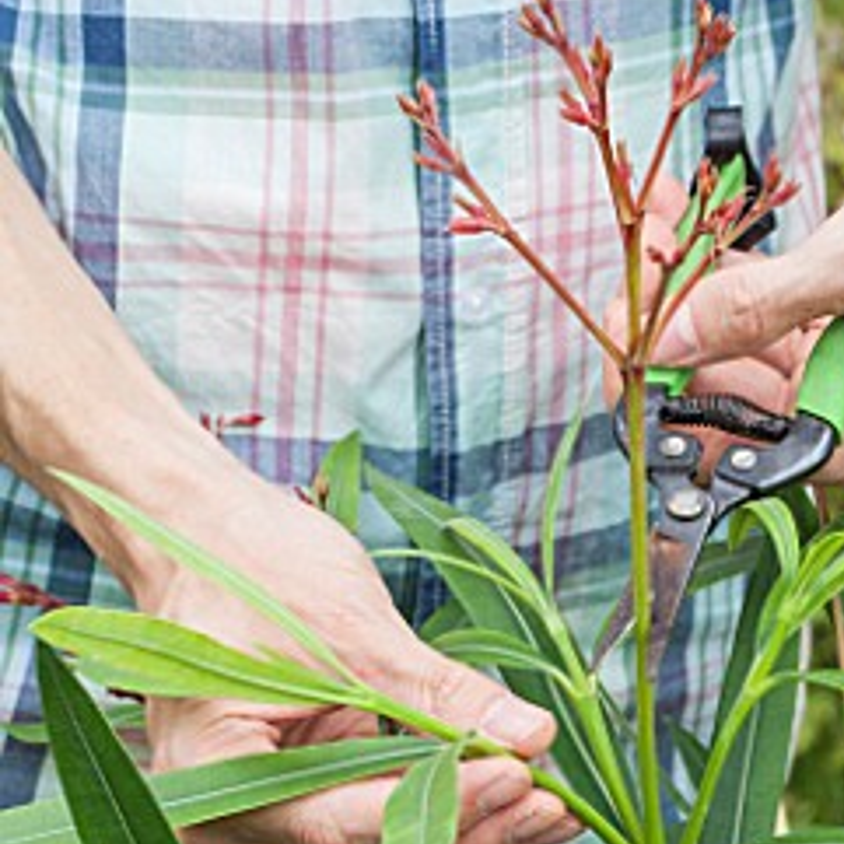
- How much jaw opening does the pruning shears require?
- Looks like 0.07 m.
